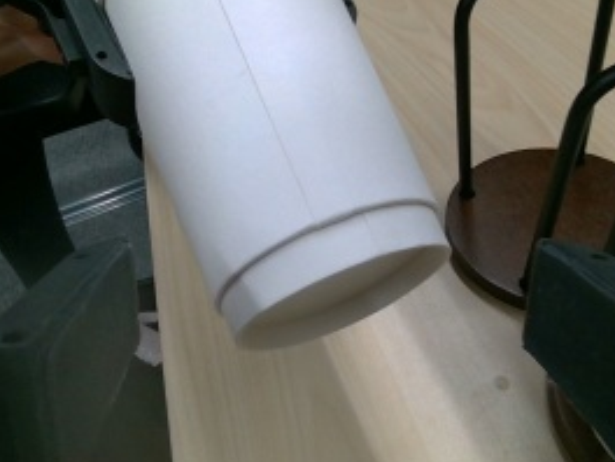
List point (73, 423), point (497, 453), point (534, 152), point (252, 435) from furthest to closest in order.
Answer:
point (534, 152), point (252, 435), point (497, 453), point (73, 423)

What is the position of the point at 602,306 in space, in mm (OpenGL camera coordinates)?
(45, -12, -79)

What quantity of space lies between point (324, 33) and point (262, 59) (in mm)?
18

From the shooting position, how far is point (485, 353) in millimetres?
235

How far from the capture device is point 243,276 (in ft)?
0.378

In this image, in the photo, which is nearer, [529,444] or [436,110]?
[529,444]

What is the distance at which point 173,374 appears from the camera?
0.258 metres

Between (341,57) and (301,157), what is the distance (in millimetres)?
29

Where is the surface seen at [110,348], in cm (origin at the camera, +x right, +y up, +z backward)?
(-3.3, -2.0, -8.3)

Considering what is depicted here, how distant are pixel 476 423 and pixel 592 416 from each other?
0.145m

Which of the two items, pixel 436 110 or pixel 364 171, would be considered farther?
pixel 436 110

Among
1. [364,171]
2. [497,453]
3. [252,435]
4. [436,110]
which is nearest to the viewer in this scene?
[364,171]

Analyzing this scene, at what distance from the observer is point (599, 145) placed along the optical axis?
305mm

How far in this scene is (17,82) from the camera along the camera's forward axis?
0.371m

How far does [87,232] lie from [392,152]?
1.348 metres

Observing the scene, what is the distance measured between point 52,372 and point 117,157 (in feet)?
5.133

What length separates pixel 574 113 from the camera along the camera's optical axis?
0.540 feet

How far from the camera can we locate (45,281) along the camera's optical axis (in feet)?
0.260

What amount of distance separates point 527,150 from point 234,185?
0.235 meters

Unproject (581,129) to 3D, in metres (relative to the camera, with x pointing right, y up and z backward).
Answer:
(0.089, 0.033, -0.168)

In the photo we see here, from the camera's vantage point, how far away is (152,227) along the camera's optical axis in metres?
0.332

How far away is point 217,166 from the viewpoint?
0.118 metres

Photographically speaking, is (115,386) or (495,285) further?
(495,285)
